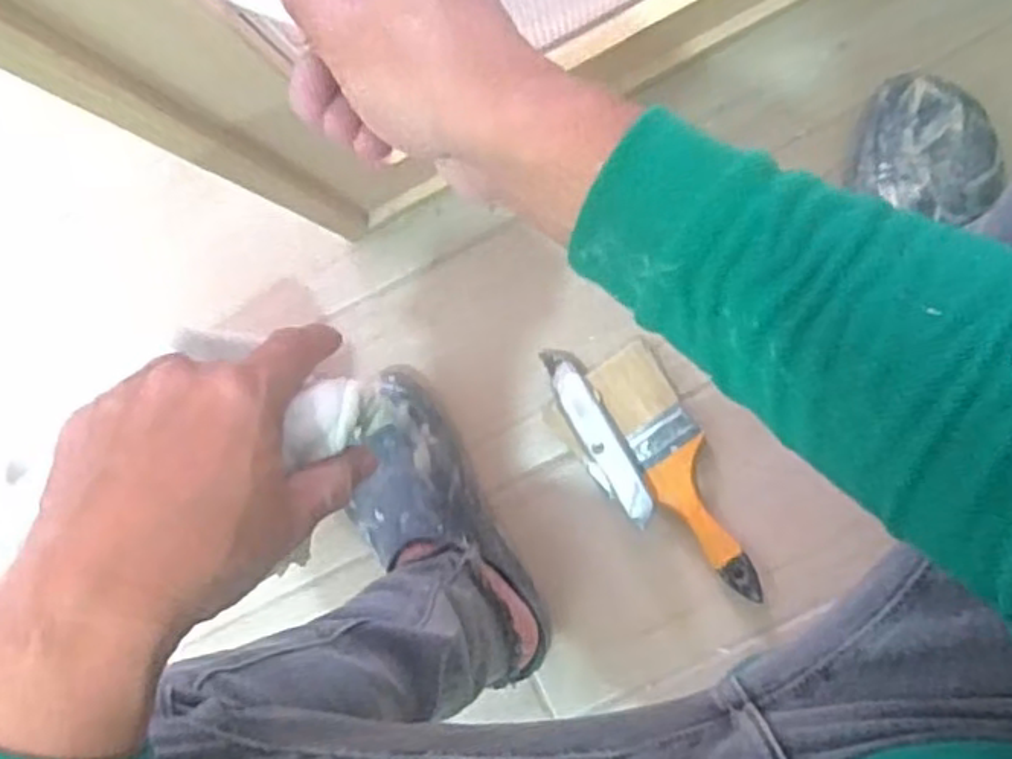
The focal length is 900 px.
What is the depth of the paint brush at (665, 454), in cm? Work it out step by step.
Edges: (615, 353), (756, 603)
Physical span across the view ≈ 24.5 cm
Span in the image = √((756 - 615)² + (603 - 353)²) = 287 px
Distance = focal length × physical span / span in the image = 900 × 24.5 / 287 = 76.8 cm
